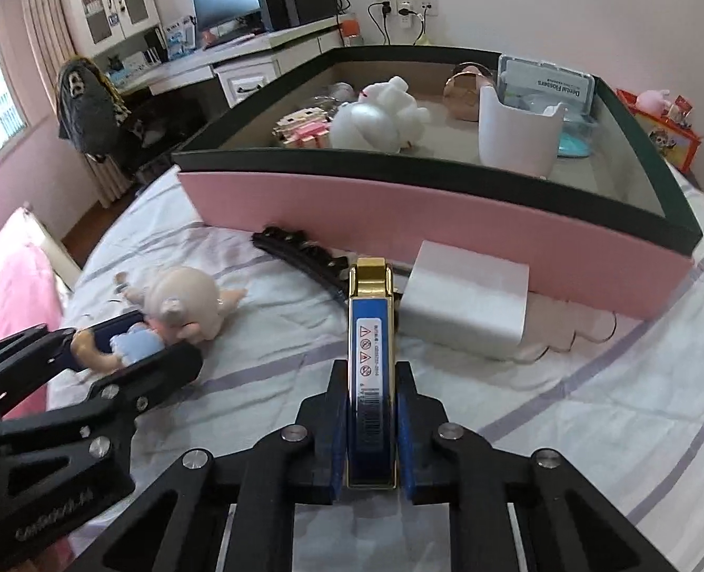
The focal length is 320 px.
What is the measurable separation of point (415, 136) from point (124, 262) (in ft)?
0.76

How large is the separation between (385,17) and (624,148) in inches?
51.71

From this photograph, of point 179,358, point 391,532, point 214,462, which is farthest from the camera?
point 179,358

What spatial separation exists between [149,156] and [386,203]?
1770mm

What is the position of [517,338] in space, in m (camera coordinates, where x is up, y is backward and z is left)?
(-0.020, -0.109, -0.061)

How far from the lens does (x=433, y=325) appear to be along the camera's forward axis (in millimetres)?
123

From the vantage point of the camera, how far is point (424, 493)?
0.199 ft

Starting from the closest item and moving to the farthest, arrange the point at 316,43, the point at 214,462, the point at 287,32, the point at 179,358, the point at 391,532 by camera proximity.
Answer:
the point at 214,462, the point at 391,532, the point at 179,358, the point at 287,32, the point at 316,43

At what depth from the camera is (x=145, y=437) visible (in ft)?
0.39

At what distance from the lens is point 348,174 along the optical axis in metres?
0.13

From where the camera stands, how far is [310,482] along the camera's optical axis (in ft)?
0.20

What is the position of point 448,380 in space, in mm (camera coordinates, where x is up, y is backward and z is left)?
(-37, -120, -38)

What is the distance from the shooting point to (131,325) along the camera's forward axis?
139mm

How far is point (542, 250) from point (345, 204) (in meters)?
0.09

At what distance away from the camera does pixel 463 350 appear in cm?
12.5

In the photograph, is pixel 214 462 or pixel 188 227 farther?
pixel 188 227

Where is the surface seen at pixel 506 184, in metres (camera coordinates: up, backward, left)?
(0.038, -0.105, -0.056)

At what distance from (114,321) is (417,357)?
0.15 meters

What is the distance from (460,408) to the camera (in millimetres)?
112

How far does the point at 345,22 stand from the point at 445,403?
1.42m

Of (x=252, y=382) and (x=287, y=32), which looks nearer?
(x=252, y=382)

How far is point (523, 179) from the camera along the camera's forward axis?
0.10m

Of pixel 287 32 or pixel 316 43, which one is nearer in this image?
pixel 287 32
